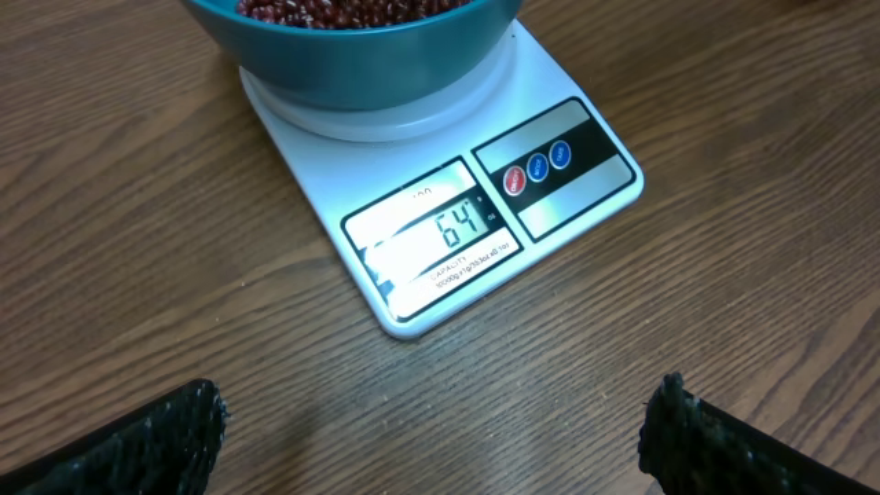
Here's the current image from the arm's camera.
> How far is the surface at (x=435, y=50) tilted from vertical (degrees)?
16°
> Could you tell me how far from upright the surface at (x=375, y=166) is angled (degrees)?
87°
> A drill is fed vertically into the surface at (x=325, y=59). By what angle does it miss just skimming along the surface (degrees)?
13°
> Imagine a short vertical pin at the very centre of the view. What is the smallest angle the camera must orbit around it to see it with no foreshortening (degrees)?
68°
